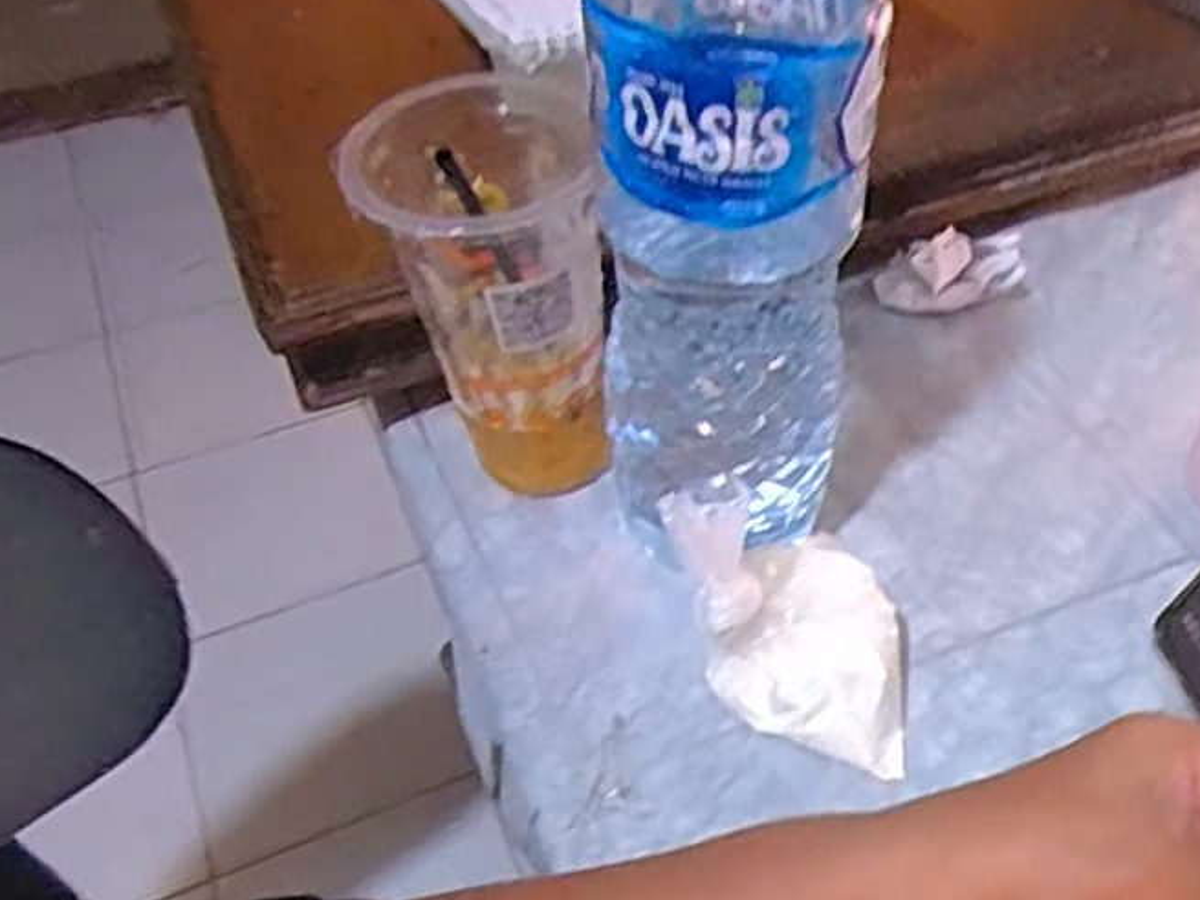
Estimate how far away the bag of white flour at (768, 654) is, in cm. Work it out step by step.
Opposite edges: (666, 496), (900, 779)
True span ~ 13.1 cm
Span in pixels = sqrt((900 - 666)**2 + (779 - 496)**2) = 367 px
Focal length ~ 1190 px
Depth = focal length * true span / span in pixels = 1190 * 13.1 / 367 = 42.5 cm
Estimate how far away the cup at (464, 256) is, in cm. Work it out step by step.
Opposite edges: (404, 91), (601, 475)
True span ~ 17.2 cm
Span in pixels = sqrt((601 - 404)**2 + (475 - 91)**2) = 432 px
Depth = focal length * true span / span in pixels = 1190 * 17.2 / 432 = 47.4 cm
